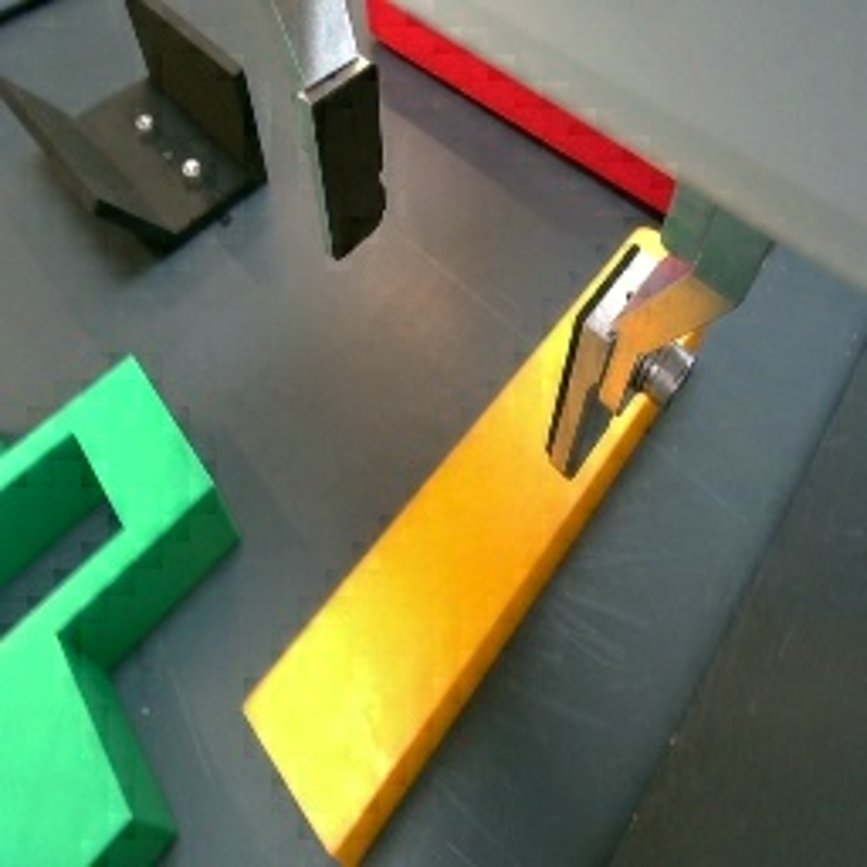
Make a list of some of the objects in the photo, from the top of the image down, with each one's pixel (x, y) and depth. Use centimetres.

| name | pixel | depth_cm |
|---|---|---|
| black metal bracket | [160, 157] | 29.9 |
| yellow rectangular block | [360, 699] | 13.8 |
| green plastic block | [76, 780] | 13.6 |

